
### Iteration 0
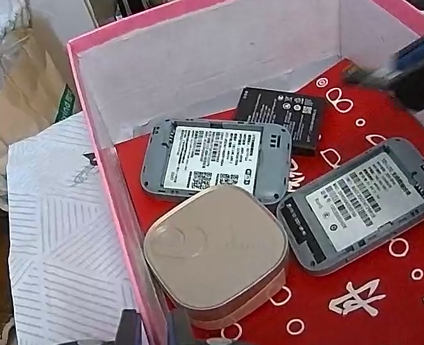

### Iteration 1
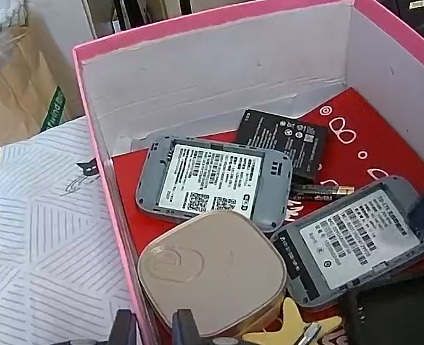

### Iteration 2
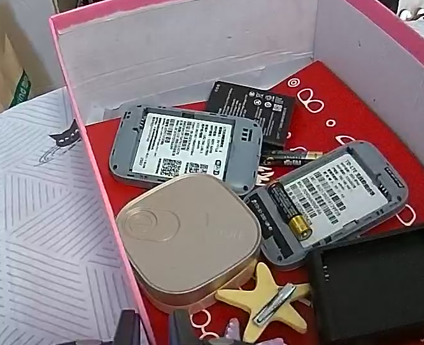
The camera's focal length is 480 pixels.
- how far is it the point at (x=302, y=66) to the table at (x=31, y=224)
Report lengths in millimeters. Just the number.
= 245
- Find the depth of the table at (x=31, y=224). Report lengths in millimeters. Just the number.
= 297
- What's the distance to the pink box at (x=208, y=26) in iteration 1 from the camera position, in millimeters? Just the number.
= 303
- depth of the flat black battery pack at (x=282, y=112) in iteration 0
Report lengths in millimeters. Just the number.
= 343
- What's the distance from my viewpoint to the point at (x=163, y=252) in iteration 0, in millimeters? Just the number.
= 263
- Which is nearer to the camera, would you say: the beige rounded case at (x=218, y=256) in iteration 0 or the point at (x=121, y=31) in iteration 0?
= beige rounded case at (x=218, y=256) in iteration 0
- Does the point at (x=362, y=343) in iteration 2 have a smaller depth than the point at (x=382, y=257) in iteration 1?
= yes
